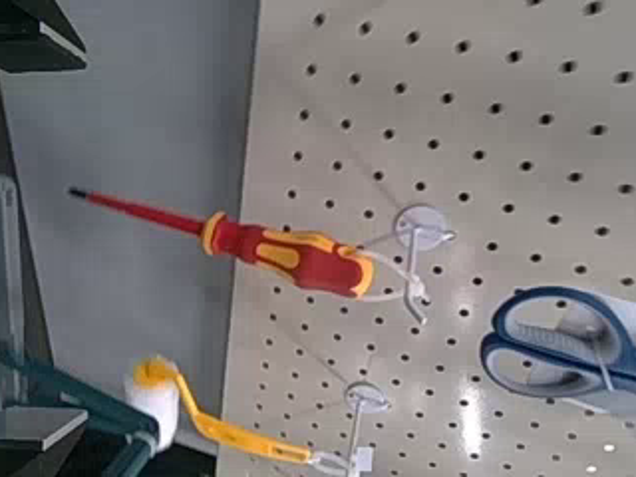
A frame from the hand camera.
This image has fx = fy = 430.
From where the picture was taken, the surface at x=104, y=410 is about 28.2 cm away.
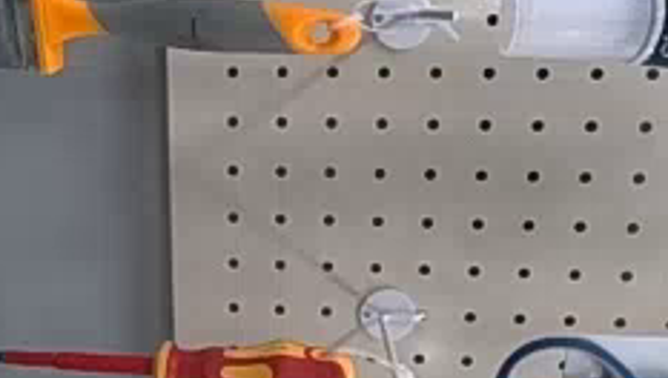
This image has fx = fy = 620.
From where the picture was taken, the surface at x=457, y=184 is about 37.4 cm away.
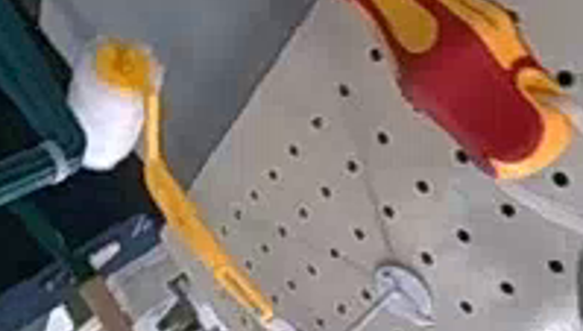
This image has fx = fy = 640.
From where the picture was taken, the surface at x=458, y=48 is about 15.8 cm away.
